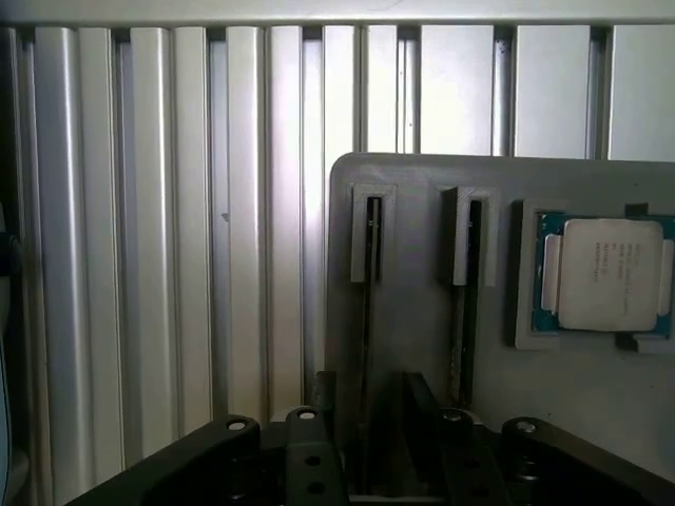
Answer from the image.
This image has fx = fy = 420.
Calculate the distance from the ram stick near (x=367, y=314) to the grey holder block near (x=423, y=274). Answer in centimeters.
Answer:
approx. 2.8cm
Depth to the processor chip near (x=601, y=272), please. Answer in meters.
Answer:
approx. 0.154m
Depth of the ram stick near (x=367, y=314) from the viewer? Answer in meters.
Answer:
approx. 0.168m
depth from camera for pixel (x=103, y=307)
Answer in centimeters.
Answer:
approx. 17.9cm
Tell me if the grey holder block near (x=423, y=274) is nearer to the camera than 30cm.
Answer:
yes
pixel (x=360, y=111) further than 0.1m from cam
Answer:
yes
